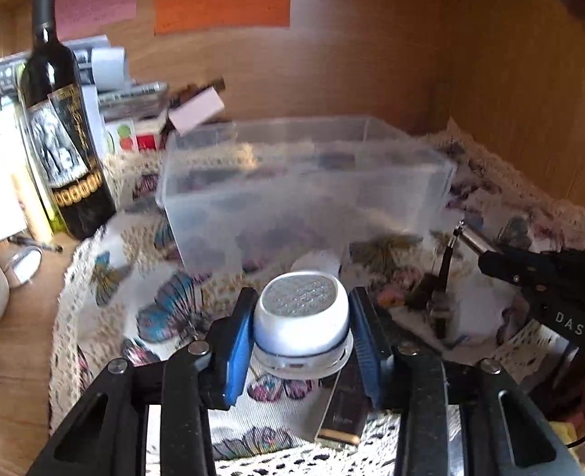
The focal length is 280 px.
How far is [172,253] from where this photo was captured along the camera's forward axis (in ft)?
0.764

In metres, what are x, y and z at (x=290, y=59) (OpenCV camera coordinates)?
(-0.006, -0.282, 0.381)

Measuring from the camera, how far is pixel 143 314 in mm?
178

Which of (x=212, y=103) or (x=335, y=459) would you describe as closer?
(x=335, y=459)

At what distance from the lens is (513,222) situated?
25.4 cm

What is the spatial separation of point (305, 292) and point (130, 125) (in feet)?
0.976

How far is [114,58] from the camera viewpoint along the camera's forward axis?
211 mm

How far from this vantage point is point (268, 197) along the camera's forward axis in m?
0.188

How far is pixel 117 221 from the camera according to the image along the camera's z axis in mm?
258

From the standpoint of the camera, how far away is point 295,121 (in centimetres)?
31.3

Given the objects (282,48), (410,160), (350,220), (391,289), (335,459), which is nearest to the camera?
(335,459)

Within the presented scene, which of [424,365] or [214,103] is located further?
[214,103]

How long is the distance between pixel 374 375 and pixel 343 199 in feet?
0.525

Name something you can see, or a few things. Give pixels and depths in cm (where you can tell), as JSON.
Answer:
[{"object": "dark flat case", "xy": [346, 404], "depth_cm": 12.9}, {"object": "white plug adapter", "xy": [482, 308], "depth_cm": 18.5}, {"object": "wine bottle", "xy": [63, 135]}, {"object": "butterfly cloth", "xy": [159, 313], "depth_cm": 18.2}, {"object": "black jack cable", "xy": [446, 262]}]

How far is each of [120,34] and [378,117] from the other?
0.479 metres

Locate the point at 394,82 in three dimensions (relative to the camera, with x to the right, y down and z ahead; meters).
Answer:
(0.192, -0.295, 0.449)

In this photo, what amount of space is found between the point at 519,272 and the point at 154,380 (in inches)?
8.14

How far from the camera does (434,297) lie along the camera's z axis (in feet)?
0.625
